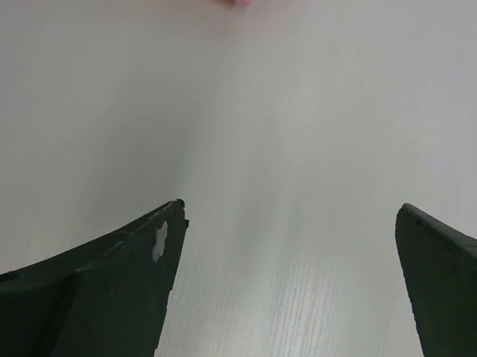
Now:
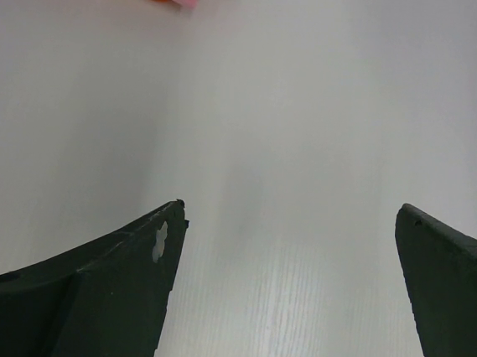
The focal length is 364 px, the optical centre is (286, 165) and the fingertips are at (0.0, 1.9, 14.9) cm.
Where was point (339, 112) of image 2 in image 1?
[380, 115]
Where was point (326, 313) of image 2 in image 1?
[353, 322]
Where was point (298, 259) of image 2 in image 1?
[315, 264]
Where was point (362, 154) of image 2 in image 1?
[399, 159]
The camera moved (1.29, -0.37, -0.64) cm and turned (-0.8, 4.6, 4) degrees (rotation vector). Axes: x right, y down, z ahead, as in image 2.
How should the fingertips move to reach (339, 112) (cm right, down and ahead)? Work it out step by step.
In image 1: (380, 115)
Lens distortion: small
Corrected for the turn = (380, 115) rotated by (0.8, -4.6, -4) degrees = (346, 105)
Shift in x = 346 - 339 = 7 px, too small to triangulate
Depth by eye: about 39.1 cm
Right of the camera = (x - centre x) * depth / focal length = (339 - 286) * 39.1 / 364 = 5.7 cm
Down from the camera = (y - centre y) * depth / focal length = (112 - 165) * 39.1 / 364 = -5.7 cm
From the fingertips = (right, down, depth) - fingertips = (5.7, -5.7, 39.1) - (0.0, 1.9, 14.9) = (5.7, -7.6, 24.2) cm
Between the fingers? no
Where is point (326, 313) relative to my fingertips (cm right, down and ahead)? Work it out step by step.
In image 1: (353, 322)
Lens distortion: small
Corrected for the turn = (353, 322) rotated by (0.8, -4.6, -4) degrees = (333, 310)
Shift in x = 333 - 326 = 7 px, too small to triangulate
Depth by eye: about 34.0 cm
Right of the camera = (x - centre x) * depth / focal length = (326 - 286) * 34.0 / 364 = 3.7 cm
Down from the camera = (y - centre y) * depth / focal length = (313 - 165) * 34.0 / 364 = 13.8 cm
From the fingertips = (right, down, depth) - fingertips = (3.7, 13.8, 34.0) - (0.0, 1.9, 14.9) = (3.7, 11.9, 19.1) cm
Between the fingers? no
